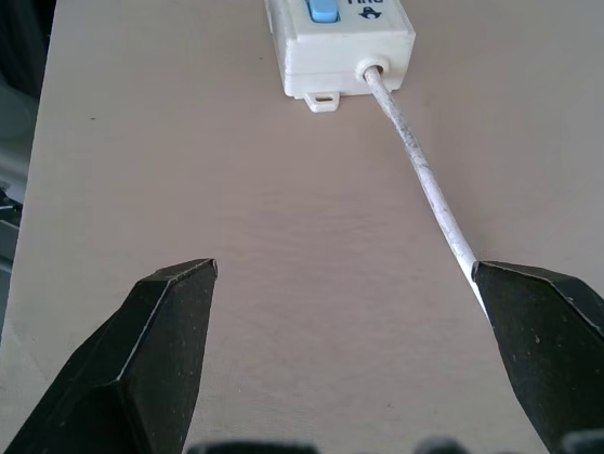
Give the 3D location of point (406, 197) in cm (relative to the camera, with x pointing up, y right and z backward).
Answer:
(1.4, 5.0, -20.3)

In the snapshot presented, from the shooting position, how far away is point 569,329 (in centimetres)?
6.8

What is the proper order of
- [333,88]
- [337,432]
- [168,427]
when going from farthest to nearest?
[333,88], [337,432], [168,427]

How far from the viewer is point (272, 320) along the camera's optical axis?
0.167 m

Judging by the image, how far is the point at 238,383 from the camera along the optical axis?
0.153m

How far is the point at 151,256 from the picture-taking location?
173 millimetres

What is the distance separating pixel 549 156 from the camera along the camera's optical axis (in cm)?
22.7

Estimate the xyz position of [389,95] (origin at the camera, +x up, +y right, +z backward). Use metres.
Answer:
(0.061, 0.040, -0.197)

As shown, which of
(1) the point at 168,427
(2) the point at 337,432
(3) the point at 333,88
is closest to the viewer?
(1) the point at 168,427

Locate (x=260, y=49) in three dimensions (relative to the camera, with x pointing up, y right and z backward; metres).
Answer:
(0.101, -0.024, -0.243)

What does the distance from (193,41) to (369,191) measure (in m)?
0.132

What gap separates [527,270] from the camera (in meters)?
0.083

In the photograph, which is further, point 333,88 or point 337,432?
point 333,88

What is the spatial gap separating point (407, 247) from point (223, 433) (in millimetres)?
106

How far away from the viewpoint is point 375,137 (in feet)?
0.722

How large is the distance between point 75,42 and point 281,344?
0.633ft

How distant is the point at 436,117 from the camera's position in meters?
0.231

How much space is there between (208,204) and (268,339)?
0.065 meters

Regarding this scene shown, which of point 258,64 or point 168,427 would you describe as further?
point 258,64

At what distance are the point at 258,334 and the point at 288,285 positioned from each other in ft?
0.077

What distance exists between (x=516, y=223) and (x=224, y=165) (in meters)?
0.141

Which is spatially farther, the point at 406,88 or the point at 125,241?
the point at 406,88

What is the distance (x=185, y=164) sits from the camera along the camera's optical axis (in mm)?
197
